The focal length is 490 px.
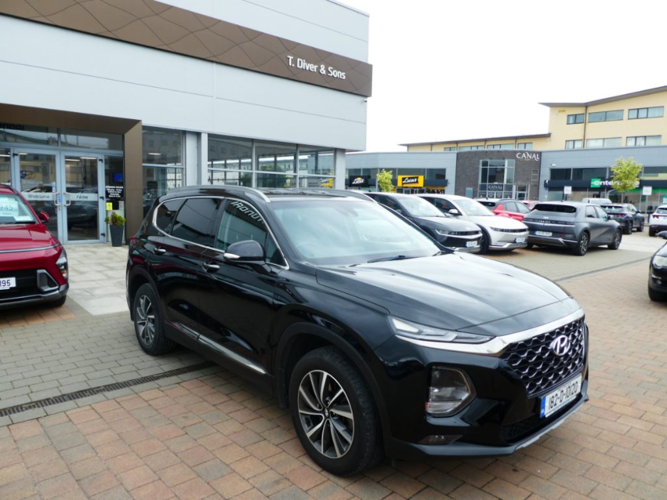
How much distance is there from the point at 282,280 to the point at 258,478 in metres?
1.22

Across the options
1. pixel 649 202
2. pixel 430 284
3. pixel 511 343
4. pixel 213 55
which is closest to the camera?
pixel 511 343

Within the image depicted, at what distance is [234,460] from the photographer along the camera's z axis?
10.4 ft

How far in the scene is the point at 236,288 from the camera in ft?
12.1

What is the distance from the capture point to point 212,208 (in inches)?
171

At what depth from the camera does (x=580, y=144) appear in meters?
67.8

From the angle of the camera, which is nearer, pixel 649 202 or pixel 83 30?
pixel 83 30

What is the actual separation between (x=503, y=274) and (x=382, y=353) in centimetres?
138

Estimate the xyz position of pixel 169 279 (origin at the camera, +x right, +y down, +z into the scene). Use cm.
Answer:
(-152, 27, 457)

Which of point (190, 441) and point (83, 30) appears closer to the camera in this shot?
point (190, 441)

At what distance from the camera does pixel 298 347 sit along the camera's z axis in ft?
10.5

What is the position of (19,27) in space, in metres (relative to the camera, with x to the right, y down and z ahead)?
(-7.74, -5.50, 12.16)

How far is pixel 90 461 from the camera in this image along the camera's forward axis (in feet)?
10.3

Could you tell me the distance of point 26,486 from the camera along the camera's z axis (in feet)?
9.37

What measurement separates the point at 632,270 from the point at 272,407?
37.4 feet

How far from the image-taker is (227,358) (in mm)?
3826

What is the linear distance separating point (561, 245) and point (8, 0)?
52.9ft

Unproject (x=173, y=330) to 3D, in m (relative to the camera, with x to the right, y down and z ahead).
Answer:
(-1.48, 0.75, 4.58)

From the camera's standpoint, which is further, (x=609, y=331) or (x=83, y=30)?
(x=83, y=30)

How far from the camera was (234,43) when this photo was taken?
16484 millimetres

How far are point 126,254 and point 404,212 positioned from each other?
7276 millimetres

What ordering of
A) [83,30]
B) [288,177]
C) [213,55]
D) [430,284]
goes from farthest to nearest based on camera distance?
[288,177] → [213,55] → [83,30] → [430,284]

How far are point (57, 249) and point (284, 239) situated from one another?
14.5 feet
